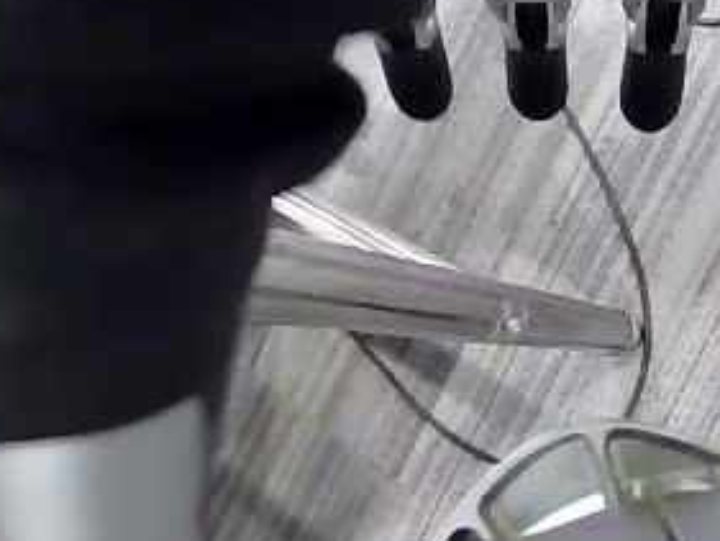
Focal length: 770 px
1. Kindly provide the distance between the spot at pixel (x=670, y=362) and the spot at pixel (x=377, y=278).
1) 101.9 cm 2) 18.7 cm 3) 32.9 cm 4) 57.9 cm
3)
2. Kindly provide the distance between the spot at pixel (x=313, y=478) and the spot at pixel (x=700, y=355).
1) 147.8 cm 2) 36.9 cm 3) 73.8 cm 4) 295.9 cm
2)
3. Kindly provide the distance between the spot at pixel (x=280, y=408) and the spot at pixel (x=93, y=257).
1) 72.7 cm 2) 39.2 cm
1)
4. Which is nearer to us in this shot, the spot at pixel (x=436, y=242) or the spot at pixel (x=377, y=278)?
1) the spot at pixel (x=436, y=242) 2) the spot at pixel (x=377, y=278)
2)
5. camera to the spot at pixel (x=93, y=257) distance pls
1) 2.9 cm 2) 4.2 cm 3) 2.1 cm 4) 6.0 cm
4)
6. What's the range from the camera to the spot at pixel (x=313, y=478)?
1) 135.5 cm 2) 74.0 cm 3) 40.4 cm 4) 248.4 cm
2)
